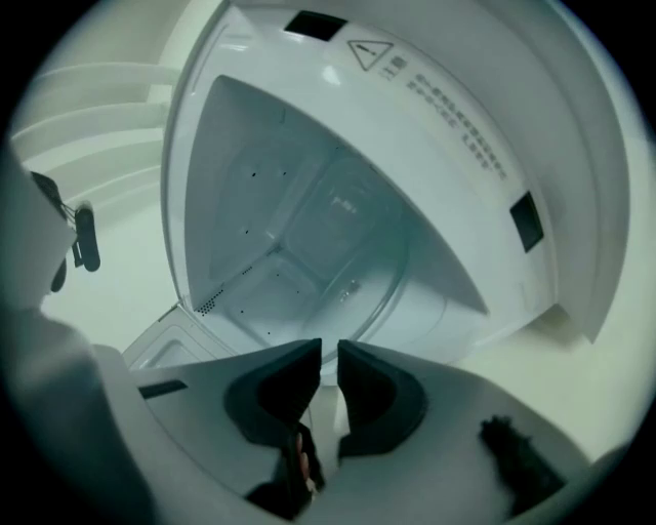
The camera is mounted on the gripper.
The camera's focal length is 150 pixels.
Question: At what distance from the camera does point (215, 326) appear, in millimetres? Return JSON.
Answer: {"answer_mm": 198}

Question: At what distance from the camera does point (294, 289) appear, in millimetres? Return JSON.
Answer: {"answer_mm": 361}

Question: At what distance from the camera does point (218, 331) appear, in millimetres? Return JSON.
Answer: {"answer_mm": 199}

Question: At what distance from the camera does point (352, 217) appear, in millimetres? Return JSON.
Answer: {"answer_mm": 305}

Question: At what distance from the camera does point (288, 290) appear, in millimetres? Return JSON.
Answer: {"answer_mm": 349}

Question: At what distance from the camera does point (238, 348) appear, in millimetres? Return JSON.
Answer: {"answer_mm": 209}

